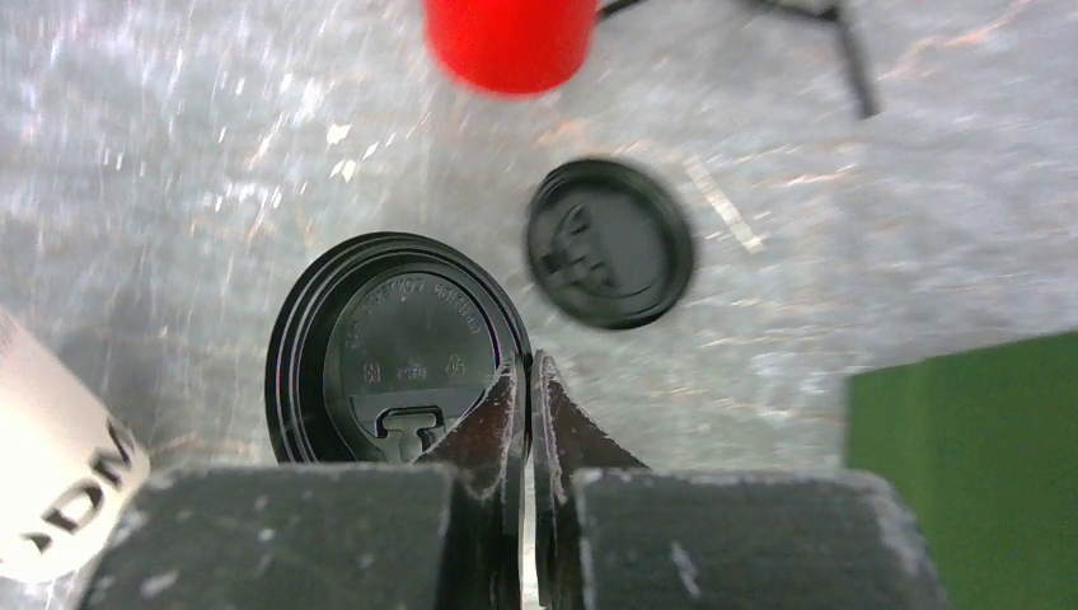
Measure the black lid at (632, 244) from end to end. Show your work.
True size ≈ 8.8 cm
Endpoints: (526, 244), (692, 244)
Size in pixels = 692 − 526 = 166 px
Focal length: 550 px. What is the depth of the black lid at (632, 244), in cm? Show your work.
Depth = focal length × true size ÷ size in pixels = 550 × 8.8 ÷ 166 = 29.2 cm
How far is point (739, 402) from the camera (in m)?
0.298
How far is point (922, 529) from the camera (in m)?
0.234
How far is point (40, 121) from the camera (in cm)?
30.4
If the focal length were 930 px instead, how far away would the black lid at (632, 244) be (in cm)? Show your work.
Depth = focal length × true size ÷ size in pixels = 930 × 8.8 ÷ 166 = 49.3 cm
